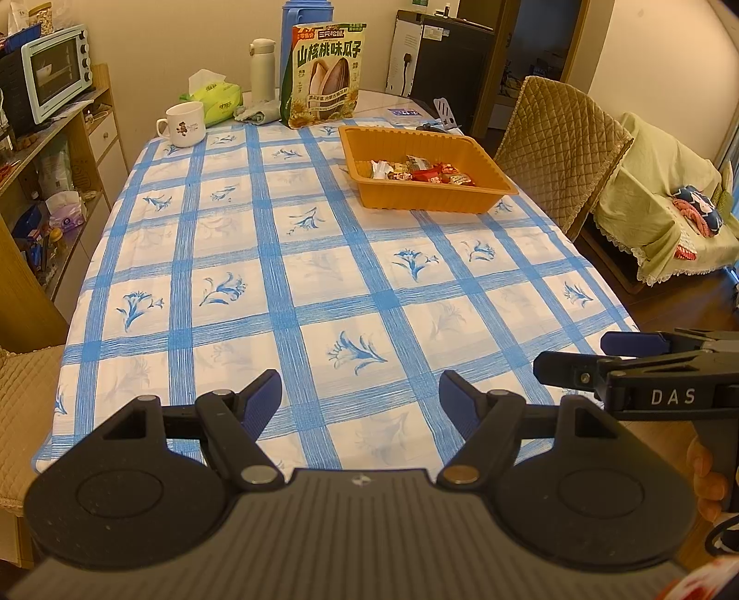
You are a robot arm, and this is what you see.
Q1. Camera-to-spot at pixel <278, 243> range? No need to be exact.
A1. 18 inches.

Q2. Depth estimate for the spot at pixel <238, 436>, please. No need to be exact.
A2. 3 inches.

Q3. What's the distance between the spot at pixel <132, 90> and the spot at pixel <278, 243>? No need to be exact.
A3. 51 inches.

